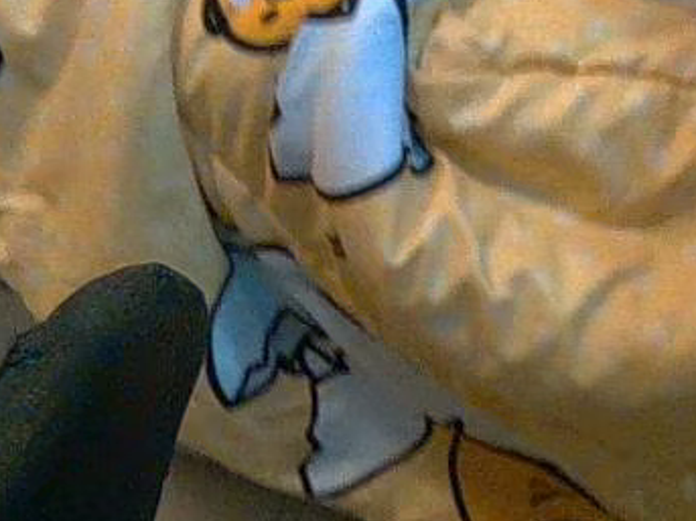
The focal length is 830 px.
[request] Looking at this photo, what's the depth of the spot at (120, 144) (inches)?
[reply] 17.2 inches
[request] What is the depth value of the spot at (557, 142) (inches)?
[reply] 14.7 inches
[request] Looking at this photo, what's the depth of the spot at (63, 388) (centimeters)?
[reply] 7.1 centimeters
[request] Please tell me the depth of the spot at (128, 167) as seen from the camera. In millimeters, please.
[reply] 442 millimeters
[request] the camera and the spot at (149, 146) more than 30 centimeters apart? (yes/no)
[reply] Yes
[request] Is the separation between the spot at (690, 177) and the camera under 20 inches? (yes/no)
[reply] Yes
